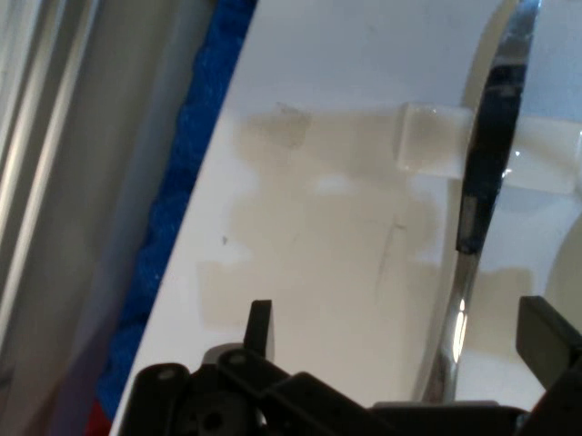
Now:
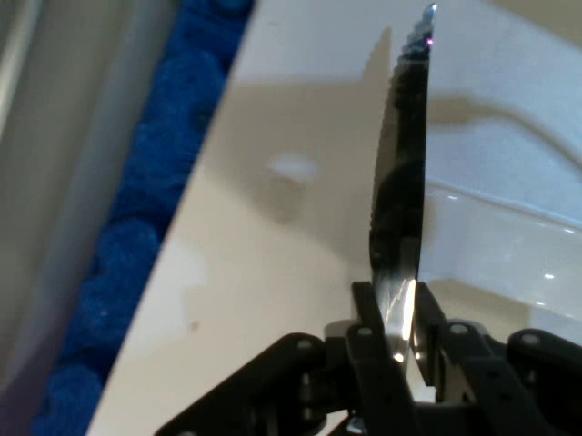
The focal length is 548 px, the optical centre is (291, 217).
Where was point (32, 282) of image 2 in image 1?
[95, 258]
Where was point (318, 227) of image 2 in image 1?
[322, 149]
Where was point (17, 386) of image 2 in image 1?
[83, 357]
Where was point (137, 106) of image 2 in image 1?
[182, 95]
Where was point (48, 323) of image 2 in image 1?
[109, 298]
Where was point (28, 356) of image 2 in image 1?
[92, 329]
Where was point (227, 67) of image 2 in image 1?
hidden
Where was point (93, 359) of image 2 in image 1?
hidden
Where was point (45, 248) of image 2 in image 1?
[106, 226]
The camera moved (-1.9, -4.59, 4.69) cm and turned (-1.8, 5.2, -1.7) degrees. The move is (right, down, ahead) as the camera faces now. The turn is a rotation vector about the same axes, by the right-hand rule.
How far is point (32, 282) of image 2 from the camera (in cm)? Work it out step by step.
Same point in image 1: (95, 258)
Lens distortion: small
Corrected for the turn = (95, 258) rotated by (1.8, -5.2, 1.7) degrees = (36, 235)
Parallax in y = 235 − 282 = -47 px
Pixels from centre = 235 − 217 = 18 px
Depth = (focal length × move down − pixels from centre × move ahead) / parallax = (548 × (-4.59) − 18 × 4.69) / (-47) = (-2515.32 − 84.42) / (-47) = -2599.74 / (-47) = 55.3 cm
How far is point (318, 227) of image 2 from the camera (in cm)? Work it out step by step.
Same point in image 1: (322, 149)
Lens distortion: small
Corrected for the turn = (322, 149) rotated by (1.8, -5.2, 1.7) degrees = (275, 132)
Parallax in y = 132 − 227 = -95 px
Pixels from centre = 132 − 217 = -85 px
Depth = (focal length × move down − pixels from centre × move ahead) / parallax = (548 × (-4.59) − (-85) × 4.69) / (-95) = (-2515.32 − (-398.65)) / (-95) = -2116.67 / (-95) = 22.3 cm
